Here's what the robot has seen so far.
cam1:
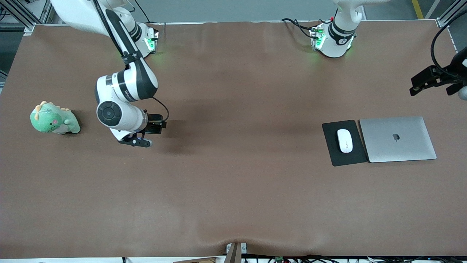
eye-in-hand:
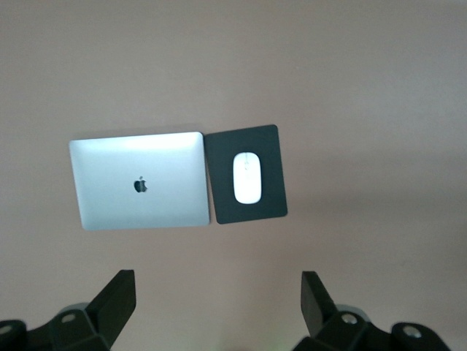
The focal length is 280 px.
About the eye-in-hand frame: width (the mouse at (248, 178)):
6.0cm
